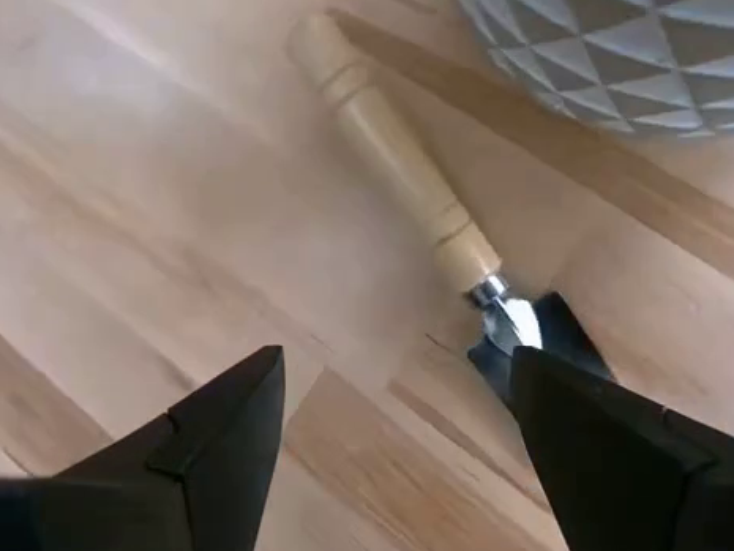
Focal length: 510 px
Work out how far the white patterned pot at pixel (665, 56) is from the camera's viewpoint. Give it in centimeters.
Somewhere near 8.6 cm.
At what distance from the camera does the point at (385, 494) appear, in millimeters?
It's 173 mm away.
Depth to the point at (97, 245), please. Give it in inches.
Around 7.8 in.
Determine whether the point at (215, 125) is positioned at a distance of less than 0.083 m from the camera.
no
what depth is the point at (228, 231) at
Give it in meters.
It's 0.183 m away.
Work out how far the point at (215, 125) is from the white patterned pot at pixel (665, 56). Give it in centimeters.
Around 14.3 cm, point to point.
